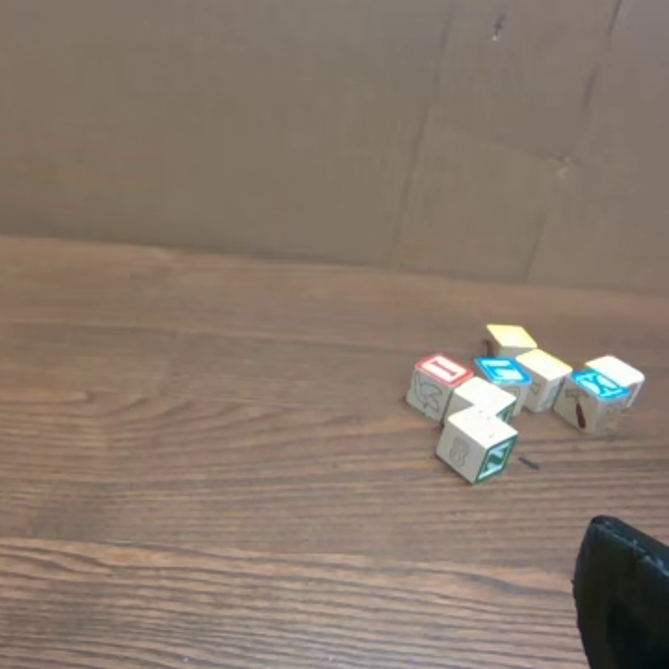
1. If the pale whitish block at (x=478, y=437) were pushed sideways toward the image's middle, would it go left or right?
left
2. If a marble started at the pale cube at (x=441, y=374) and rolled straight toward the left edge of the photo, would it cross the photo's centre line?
yes
